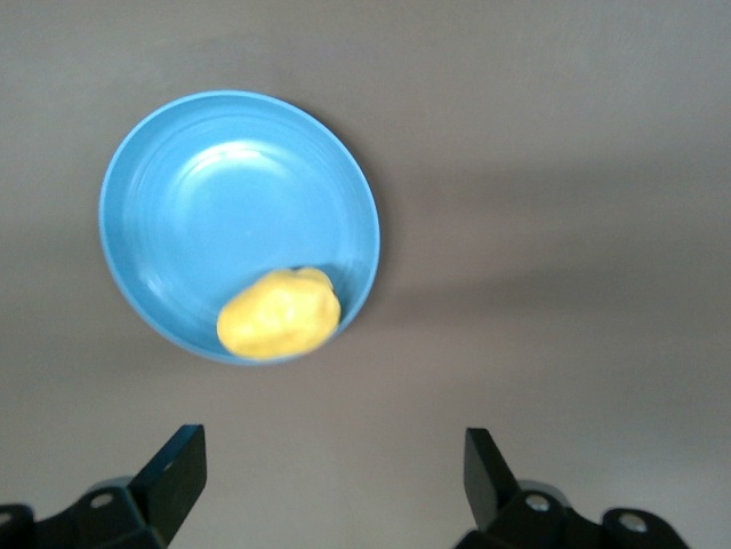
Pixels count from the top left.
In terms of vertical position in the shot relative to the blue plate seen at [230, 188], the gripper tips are further down.
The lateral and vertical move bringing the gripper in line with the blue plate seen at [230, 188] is 89 millimeters left and 105 millimeters up.
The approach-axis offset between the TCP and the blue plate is 174 millimeters.
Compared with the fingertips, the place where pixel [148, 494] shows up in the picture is lower.
